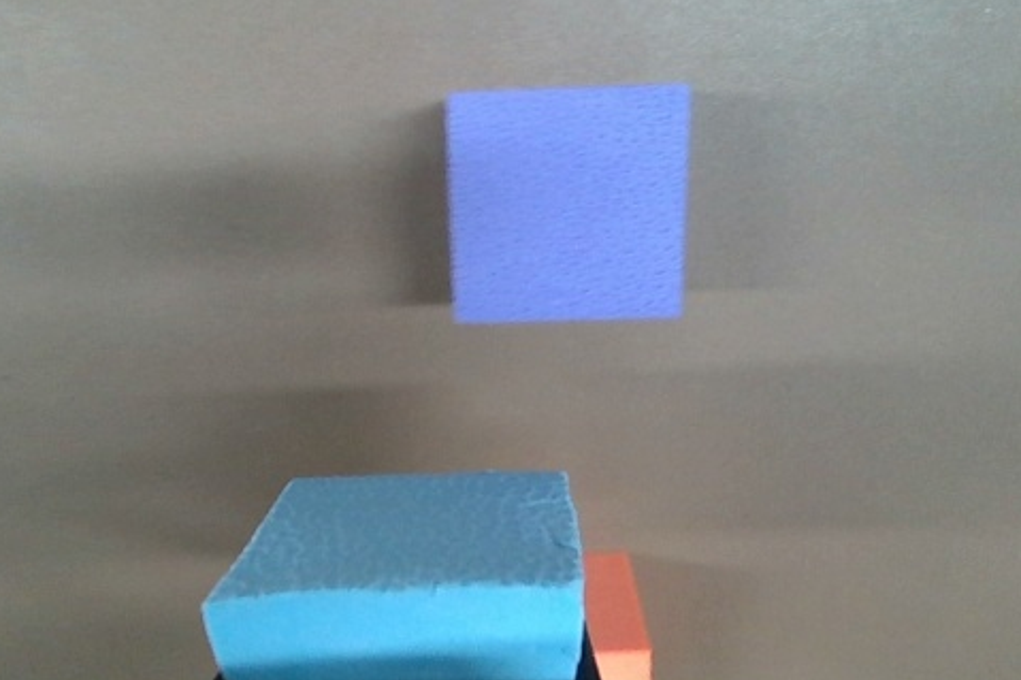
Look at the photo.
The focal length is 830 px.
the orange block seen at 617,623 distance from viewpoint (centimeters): 27.6
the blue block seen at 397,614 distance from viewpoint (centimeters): 12.5
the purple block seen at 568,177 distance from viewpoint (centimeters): 21.0
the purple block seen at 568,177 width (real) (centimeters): 5.9
